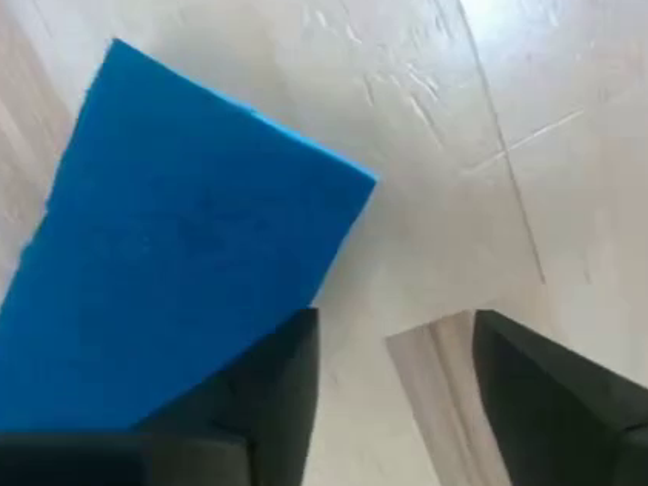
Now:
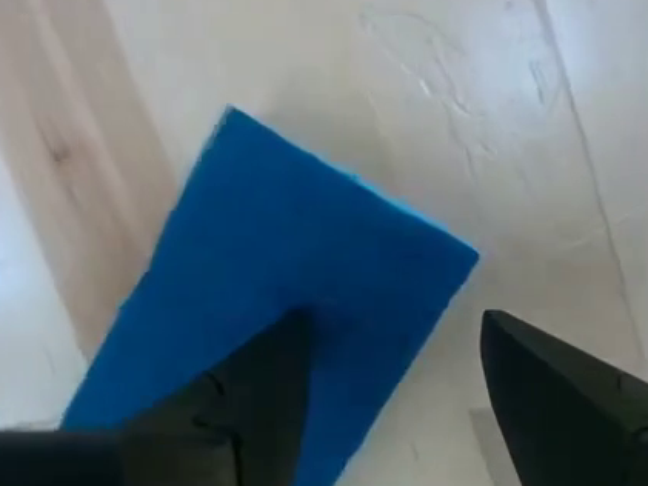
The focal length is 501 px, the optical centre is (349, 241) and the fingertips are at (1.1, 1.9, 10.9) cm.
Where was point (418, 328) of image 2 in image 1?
[322, 254]
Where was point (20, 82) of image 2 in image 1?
out of view
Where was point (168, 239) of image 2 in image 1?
[65, 180]
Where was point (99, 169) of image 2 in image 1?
out of view
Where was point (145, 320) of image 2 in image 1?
[49, 268]
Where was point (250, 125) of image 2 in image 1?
[139, 59]
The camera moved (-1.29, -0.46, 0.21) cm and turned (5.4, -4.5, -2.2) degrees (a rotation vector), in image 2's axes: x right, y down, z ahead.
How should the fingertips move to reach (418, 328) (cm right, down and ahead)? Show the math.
Same point in image 1: (322, 254)
Lens distortion: small
Without the rotation = (322, 254) rotated by (-5.4, 4.5, 2.2) degrees = (360, 301)
Shift in x = 360 - 418 = -58 px
Pixels from centre = 360 - 349 = 11 px
Depth = (focal length * move right - pixels from centre * move ahead) / shift = (501 * (-1.29) - 11 * 0.21) / (-58) = (-646.29 - 2.31) / (-58) = -648.6 / (-58) = 11.2 cm
Right of the camera = (x - centre x) * depth / focal length = (418 - 349) * 11.2 / 501 = 1.5 cm
Down from the camera = (y - centre y) * depth / focal length = (328 - 241) * 11.2 / 501 = 1.9 cm
From the fingertips = (right, down, depth) - fingertips = (1.5, 1.9, 11.2) - (1.1, 1.9, 10.9) = (0.4, 0.0, 0.3) cm
Would the fingertips close on that exact spot? yes
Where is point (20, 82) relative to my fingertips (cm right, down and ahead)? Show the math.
Same point in image 1: out of view, so can't triangulate
Estimated depth: about 12.6 cm
Right of the camera: about -8.4 cm
Down from the camera: about -4.1 cm
From the fingertips = (right, down, depth) - fingertips = (-8.4, -4.1, 12.6) - (1.1, 1.9, 10.9) = (-9.5, -6.0, 1.7) cm
Would the fingertips close on that exact spot? no
